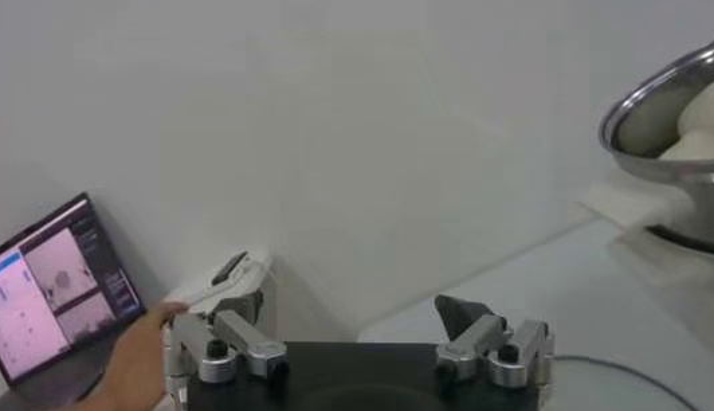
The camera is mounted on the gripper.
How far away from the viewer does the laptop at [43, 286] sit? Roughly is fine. Approximately 791 mm.
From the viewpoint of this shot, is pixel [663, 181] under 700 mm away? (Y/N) Y.
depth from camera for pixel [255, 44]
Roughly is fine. Approximately 659 mm.
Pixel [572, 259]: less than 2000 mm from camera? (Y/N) Y.
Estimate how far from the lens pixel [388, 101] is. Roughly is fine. Approximately 664 mm.
